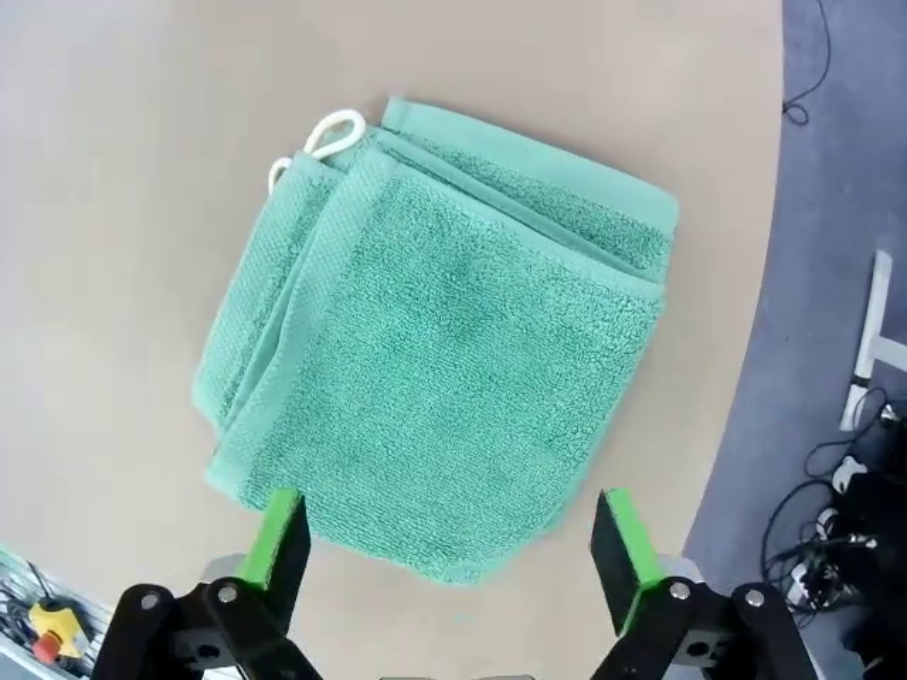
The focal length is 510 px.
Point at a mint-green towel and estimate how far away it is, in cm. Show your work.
Location: (442, 305)
Opposite edges: (243, 258), (611, 414)
Size in pixels = sqrt((611 - 243)^2 + (414 - 258)^2) = 400 px
Actual size: about 19.7 cm
Distance from the camera = focal length * actual size / size in pixels = 510 * 19.7 / 400 = 25.1 cm
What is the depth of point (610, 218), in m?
0.225
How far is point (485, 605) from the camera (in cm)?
30.7
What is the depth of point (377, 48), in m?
0.236
